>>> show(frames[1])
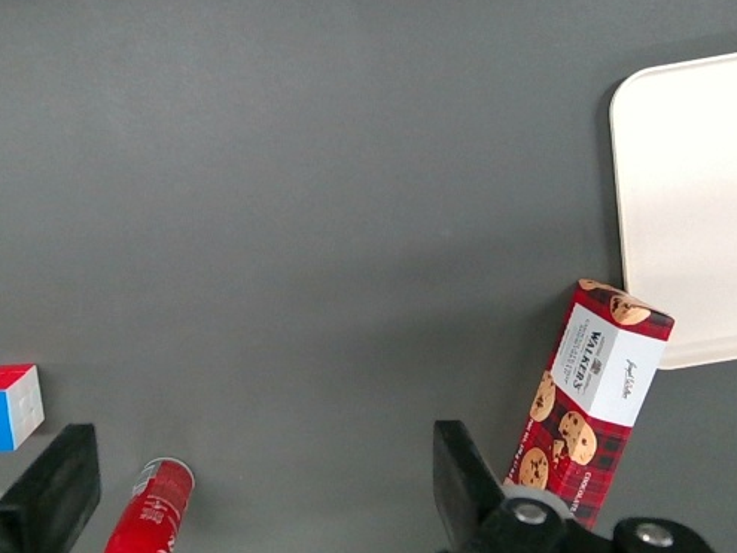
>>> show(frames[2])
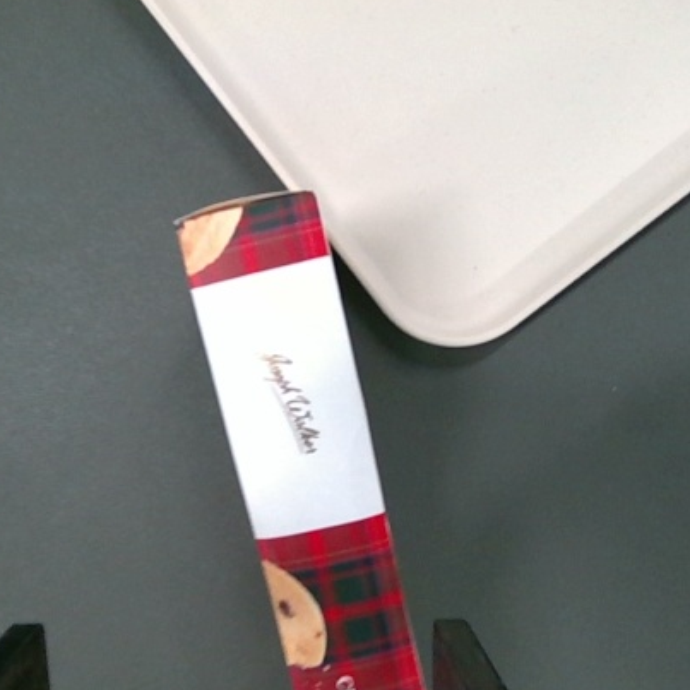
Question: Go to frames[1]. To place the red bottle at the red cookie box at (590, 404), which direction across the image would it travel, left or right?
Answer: Right

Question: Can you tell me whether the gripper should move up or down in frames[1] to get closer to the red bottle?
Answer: Down

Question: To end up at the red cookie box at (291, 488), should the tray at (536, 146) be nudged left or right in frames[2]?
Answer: Left

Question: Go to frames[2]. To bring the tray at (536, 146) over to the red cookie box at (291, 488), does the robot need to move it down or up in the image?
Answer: Down

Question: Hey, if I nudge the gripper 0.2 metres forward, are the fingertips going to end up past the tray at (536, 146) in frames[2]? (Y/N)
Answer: Y

